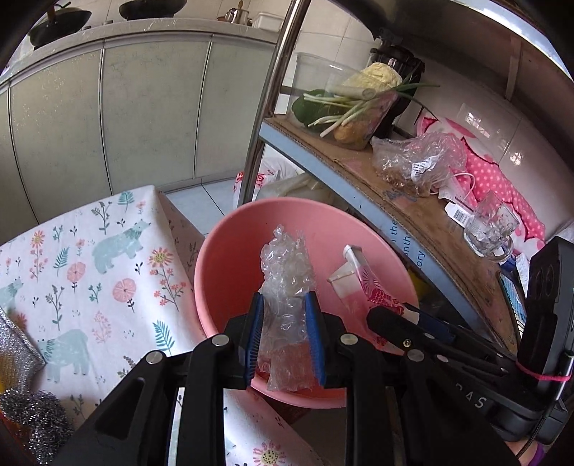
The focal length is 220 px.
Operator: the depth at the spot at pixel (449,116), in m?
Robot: Estimated at 0.404 m.
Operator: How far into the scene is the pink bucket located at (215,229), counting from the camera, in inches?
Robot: The depth is 7.5 in.
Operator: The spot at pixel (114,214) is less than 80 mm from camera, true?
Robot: no
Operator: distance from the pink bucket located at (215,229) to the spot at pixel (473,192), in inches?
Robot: The distance is about 20.2 in.
